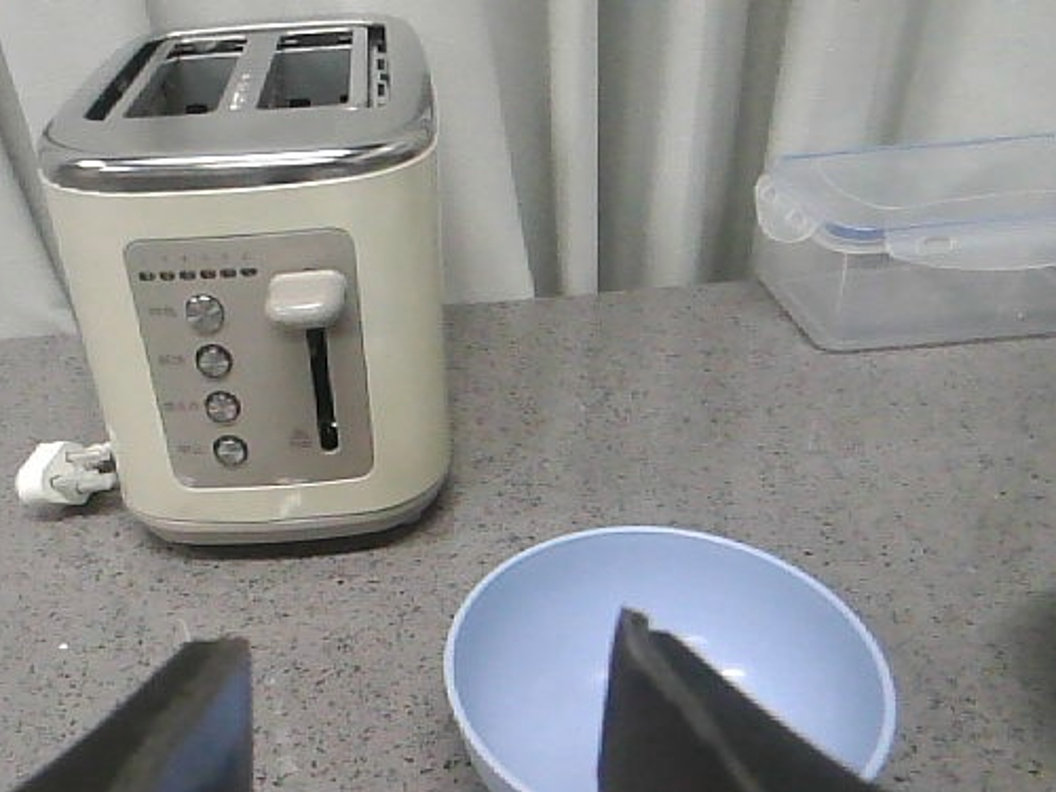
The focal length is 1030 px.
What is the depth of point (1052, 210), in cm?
54.8
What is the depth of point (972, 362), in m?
0.570
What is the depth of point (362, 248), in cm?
37.9
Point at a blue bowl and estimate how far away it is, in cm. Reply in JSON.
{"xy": [531, 638], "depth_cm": 37.0}
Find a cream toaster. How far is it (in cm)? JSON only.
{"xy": [239, 174], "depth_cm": 36.0}
